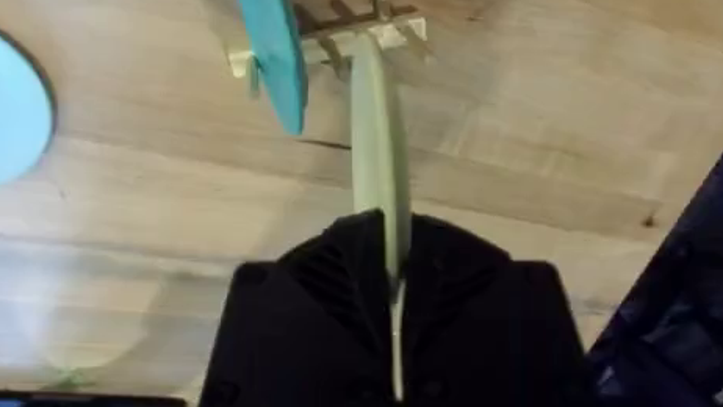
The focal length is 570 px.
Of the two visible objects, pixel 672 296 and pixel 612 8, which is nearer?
pixel 612 8

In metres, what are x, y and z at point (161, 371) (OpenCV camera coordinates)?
(-0.171, 0.145, 0.506)

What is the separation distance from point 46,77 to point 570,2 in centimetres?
34.3

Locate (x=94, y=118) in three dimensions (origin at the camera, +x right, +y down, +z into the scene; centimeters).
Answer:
(-17.0, -5.5, 37.4)

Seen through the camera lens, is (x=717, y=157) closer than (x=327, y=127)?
No

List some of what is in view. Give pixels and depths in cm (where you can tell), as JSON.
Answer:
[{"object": "thin cream plate", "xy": [376, 151]}, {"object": "dish rack", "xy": [337, 32], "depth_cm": 35.8}, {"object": "teal plate", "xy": [266, 24]}]

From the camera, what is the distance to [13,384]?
484 mm

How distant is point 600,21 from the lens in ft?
1.31

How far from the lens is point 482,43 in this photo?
0.39 metres

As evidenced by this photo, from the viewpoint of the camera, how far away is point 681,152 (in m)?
0.48

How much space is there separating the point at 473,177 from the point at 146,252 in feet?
0.84

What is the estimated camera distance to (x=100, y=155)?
389 millimetres

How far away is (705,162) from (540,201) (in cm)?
15.6

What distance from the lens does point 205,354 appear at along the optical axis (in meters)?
0.50

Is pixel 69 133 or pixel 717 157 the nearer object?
pixel 69 133

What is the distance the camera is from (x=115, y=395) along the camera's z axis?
510 mm

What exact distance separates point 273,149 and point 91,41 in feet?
0.43

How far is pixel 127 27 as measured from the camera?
0.35 meters
